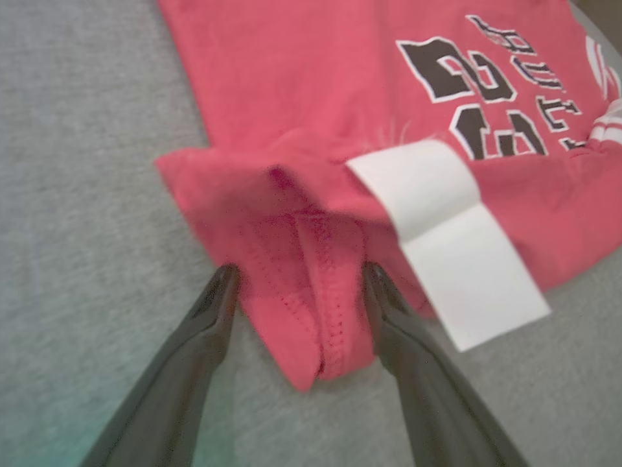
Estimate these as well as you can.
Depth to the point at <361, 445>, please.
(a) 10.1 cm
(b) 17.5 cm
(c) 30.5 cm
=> a
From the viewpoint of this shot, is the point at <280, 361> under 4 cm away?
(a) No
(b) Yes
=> a
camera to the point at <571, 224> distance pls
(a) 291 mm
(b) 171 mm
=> b
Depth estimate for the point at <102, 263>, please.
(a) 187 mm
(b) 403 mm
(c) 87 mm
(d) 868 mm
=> c
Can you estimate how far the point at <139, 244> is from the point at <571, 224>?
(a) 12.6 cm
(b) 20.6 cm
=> b
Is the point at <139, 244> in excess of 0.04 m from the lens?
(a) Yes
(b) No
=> a
